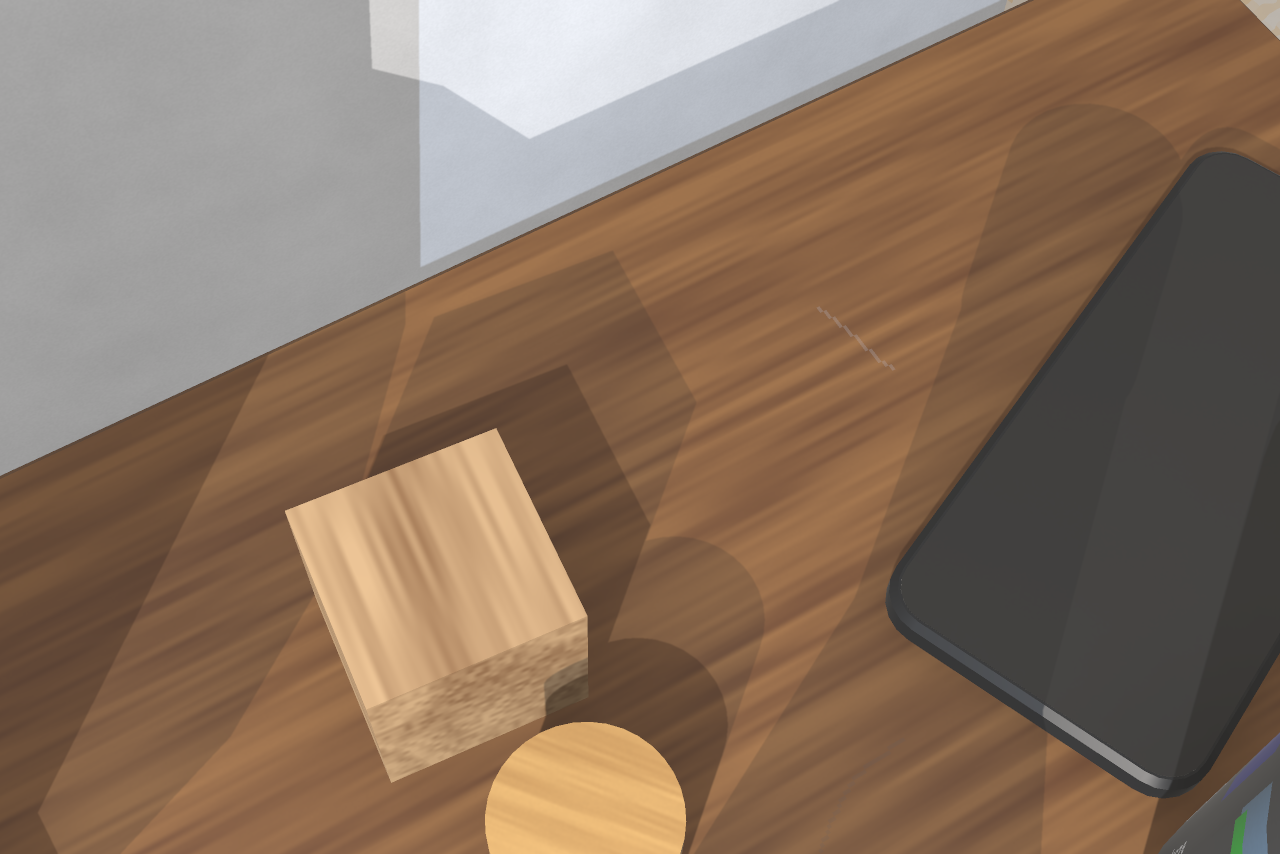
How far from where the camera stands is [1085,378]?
0.359m

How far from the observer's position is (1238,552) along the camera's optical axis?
341 millimetres

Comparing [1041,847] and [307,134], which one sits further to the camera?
[307,134]

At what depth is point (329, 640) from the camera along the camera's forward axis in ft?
1.104

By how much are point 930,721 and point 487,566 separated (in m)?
0.093

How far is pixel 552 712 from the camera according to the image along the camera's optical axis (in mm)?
330

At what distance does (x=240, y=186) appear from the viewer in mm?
411

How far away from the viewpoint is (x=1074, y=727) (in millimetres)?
323

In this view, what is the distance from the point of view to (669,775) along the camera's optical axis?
0.960 ft

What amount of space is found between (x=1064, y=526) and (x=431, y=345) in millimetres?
136

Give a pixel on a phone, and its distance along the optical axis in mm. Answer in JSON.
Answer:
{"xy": [1130, 503], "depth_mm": 345}

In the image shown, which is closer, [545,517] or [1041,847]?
[1041,847]

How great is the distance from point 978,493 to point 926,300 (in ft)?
0.170

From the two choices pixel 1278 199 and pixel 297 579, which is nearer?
pixel 297 579

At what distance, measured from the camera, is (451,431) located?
0.359 meters

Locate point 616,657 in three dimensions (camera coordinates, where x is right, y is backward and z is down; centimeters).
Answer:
(-0.5, -33.6, 4.5)

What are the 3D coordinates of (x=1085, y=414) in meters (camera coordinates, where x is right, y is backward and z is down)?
(0.091, -0.355, -0.003)

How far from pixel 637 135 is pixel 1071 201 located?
137mm
